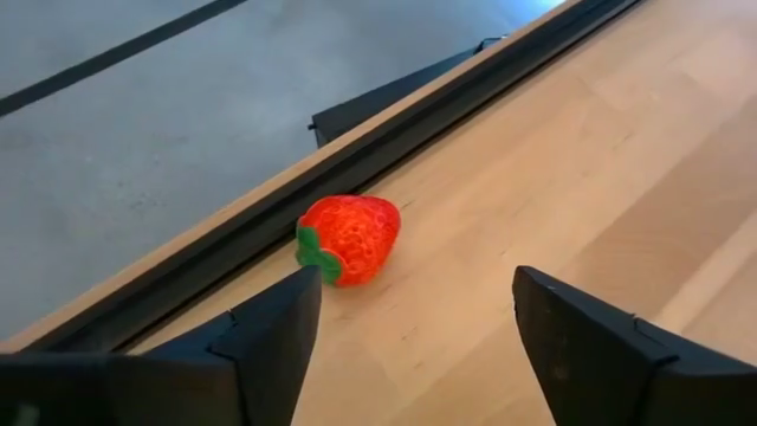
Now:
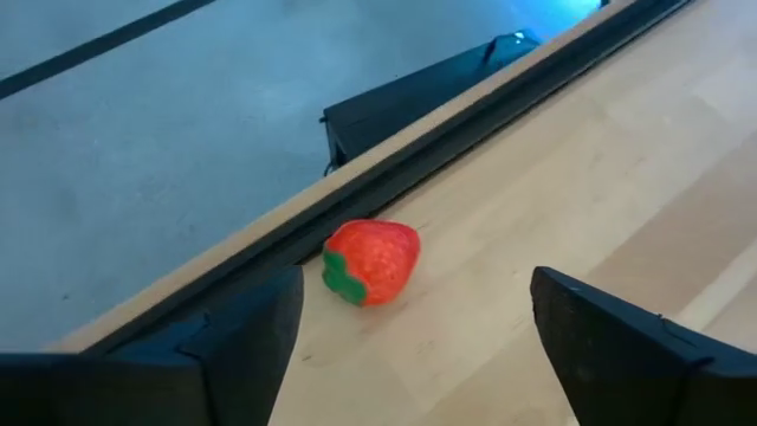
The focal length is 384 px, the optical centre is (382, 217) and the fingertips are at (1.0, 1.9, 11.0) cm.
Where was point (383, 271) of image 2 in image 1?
[359, 245]
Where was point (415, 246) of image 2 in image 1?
[395, 221]
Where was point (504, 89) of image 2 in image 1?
[479, 68]
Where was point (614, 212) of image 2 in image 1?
[604, 189]
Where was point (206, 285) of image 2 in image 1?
[176, 266]
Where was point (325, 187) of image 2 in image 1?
[301, 165]
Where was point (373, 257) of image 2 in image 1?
[347, 230]
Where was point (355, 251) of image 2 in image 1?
[328, 225]
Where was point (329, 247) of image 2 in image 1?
[302, 223]
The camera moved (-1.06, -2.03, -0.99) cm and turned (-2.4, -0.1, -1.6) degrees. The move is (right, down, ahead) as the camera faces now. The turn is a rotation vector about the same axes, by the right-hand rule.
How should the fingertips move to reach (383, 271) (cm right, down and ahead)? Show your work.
Match in image 1: (359, 245)
Lens distortion: small
Without the rotation = (359, 245) rotated by (2.4, 0.1, 1.6) degrees = (359, 228)
Disparity in y = 228 - 271 = -43 px
Pixels from centre = 228 - 217 = 11 px
Depth = (focal length * move down - pixels from centre * move ahead) / disparity = (384 * (-2.03) - 11 * (-0.99)) / (-43) = (-779.52 - (-10.89)) / (-43) = -768.63 / (-43) = 17.9 cm
Right of the camera = (x - centre x) * depth / focal length = (383 - 382) * 17.9 / 384 = 0.0 cm
Down from the camera = (y - centre y) * depth / focal length = (271 - 217) * 17.9 / 384 = 2.5 cm
From the fingertips = (right, down, depth) - fingertips = (0.0, 2.5, 17.9) - (1.0, 1.9, 11.0) = (-1.0, 0.6, 6.9) cm
If I closed now, would that point be between the fingertips? no
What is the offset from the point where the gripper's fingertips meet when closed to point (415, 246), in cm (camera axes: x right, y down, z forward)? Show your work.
Match in image 1: (395, 221)
Lens distortion: small
Without the rotation = (395, 221) rotated by (2.4, 0.1, 1.6) degrees = (396, 205)
Disparity in y = 205 - 246 = -41 px
Pixels from centre = 205 - 217 = -12 px
Depth = (focal length * move down - pixels from centre * move ahead) / disparity = (384 * (-2.03) - (-12) * (-0.99)) / (-41) = (-779.52 - 11.88) / (-41) = -791.4 / (-41) = 19.3 cm
Right of the camera = (x - centre x) * depth / focal length = (415 - 382) * 19.3 / 384 = 1.7 cm
Down from the camera = (y - centre y) * depth / focal length = (246 - 217) * 19.3 / 384 = 1.5 cm
From the fingertips = (right, down, depth) - fingertips = (1.7, 1.5, 19.3) - (1.0, 1.9, 11.0) = (0.7, -0.4, 8.3) cm
If I closed now, would that point be between the fingertips? no
